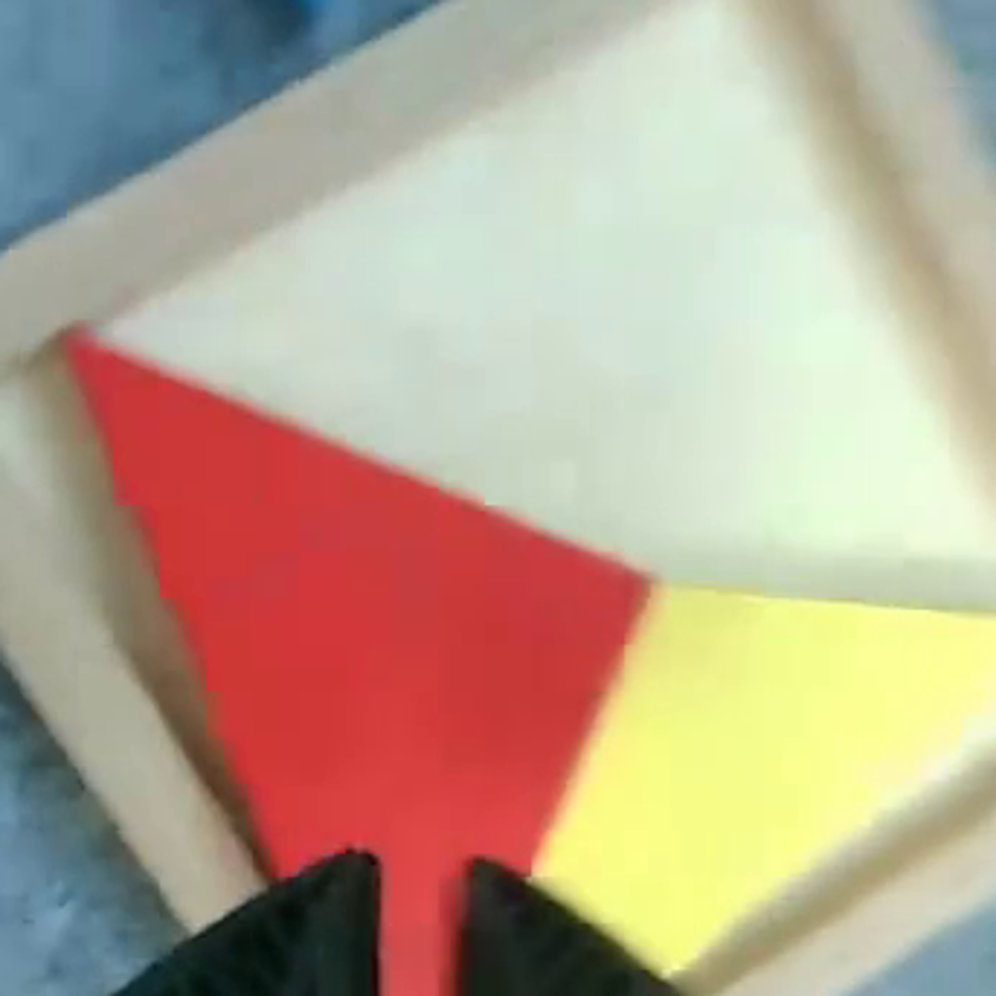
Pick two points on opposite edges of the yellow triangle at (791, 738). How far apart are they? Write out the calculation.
Actual size ~ 3.8 cm
Endpoints: (681, 590), (861, 833)
Size in the image = sqrt((861 - 681)**2 + (833 - 590)**2) = 302 px
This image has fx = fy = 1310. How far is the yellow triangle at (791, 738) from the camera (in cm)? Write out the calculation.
Distance from the camera = focal length * actual size / size in the image = 1310 * 3.8 / 302 = 16.5 cm
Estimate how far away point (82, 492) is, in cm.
14.3
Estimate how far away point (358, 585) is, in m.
0.142
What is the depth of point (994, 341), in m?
0.151
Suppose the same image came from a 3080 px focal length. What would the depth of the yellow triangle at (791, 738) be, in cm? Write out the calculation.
Distance from the camera = focal length * actual size / size in the image = 3080 * 3.8 / 302 = 38.8 cm
